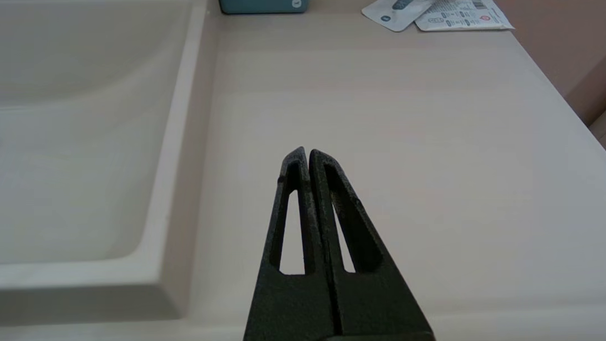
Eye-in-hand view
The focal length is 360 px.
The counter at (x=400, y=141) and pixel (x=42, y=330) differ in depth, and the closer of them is pixel (x=42, y=330).
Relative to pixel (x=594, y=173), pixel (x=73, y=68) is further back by 88 millimeters.
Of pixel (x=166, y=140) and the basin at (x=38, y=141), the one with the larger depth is the basin at (x=38, y=141).
